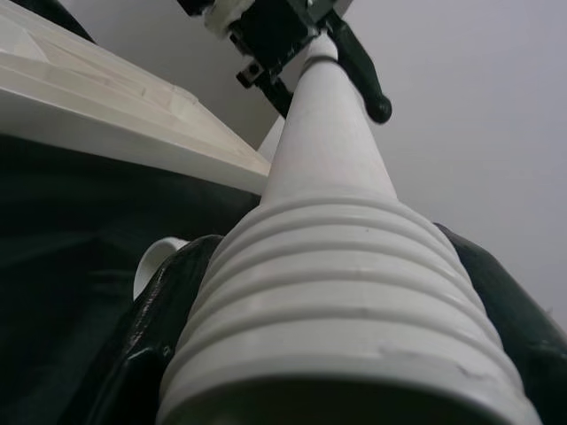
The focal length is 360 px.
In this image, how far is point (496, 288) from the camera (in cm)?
6.7

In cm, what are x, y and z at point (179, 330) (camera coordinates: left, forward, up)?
(1.9, 6.5, -2.2)

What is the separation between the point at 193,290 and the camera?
7.0cm

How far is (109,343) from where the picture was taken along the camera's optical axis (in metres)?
0.062

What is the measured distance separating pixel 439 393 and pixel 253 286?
0.103 feet

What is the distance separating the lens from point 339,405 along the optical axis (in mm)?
54

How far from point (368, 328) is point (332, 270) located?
0.44 inches

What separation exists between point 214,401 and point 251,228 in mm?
28

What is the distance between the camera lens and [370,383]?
0.048 metres

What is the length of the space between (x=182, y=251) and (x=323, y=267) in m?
0.033

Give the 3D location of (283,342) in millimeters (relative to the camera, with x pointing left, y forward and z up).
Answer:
(0, 52, -20)

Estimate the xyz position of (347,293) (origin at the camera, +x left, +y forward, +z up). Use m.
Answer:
(-0.010, 0.056, -0.013)

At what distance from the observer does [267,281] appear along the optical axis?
6.1cm

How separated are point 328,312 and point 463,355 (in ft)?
0.069

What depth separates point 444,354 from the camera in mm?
52

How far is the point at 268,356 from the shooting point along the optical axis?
0.168 ft

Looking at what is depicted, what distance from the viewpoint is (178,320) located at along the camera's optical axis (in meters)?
0.065
